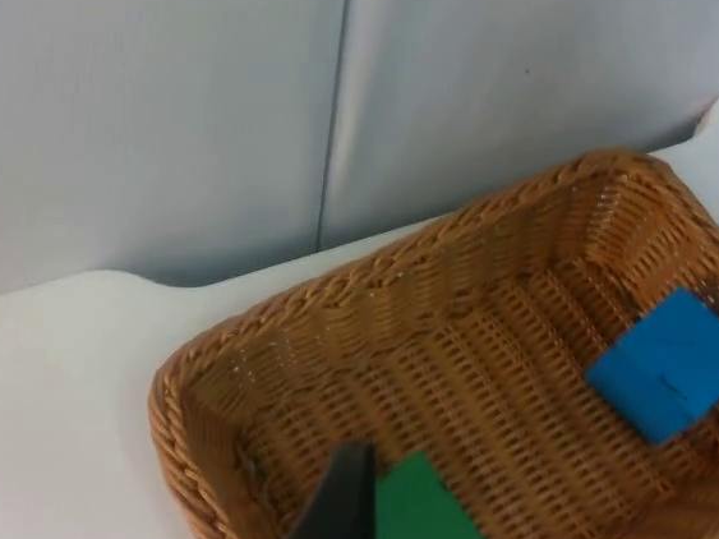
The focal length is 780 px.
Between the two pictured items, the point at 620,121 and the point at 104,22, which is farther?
the point at 620,121

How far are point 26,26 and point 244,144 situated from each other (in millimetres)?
124

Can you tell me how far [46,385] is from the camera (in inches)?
15.52

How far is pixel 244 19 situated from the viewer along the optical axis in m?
0.31

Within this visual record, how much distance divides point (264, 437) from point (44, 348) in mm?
125

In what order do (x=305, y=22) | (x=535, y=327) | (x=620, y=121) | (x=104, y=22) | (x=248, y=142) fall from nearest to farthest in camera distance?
(x=104, y=22) < (x=305, y=22) < (x=248, y=142) < (x=535, y=327) < (x=620, y=121)

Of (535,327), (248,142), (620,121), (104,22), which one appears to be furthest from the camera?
(620,121)

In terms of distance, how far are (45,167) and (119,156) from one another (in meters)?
0.03

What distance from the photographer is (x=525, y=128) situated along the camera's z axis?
0.47 m

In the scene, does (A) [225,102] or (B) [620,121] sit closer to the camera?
(A) [225,102]

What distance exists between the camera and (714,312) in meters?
0.40

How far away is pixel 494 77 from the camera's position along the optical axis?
410 mm

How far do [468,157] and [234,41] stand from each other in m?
0.20

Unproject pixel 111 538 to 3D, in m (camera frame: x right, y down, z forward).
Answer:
(-0.115, 0.125, 0.366)

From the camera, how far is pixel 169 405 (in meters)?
0.33

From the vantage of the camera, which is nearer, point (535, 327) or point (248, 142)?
point (248, 142)

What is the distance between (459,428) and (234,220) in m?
0.17

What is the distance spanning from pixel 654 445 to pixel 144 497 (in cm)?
25.5

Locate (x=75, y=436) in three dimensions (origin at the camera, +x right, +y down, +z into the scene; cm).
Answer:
(-13.9, 8.2, 38.5)

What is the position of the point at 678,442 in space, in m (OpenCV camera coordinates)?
(0.163, 0.089, 0.404)

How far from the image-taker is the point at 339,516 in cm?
9.0

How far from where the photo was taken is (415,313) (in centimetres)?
40.6

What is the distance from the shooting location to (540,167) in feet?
1.72
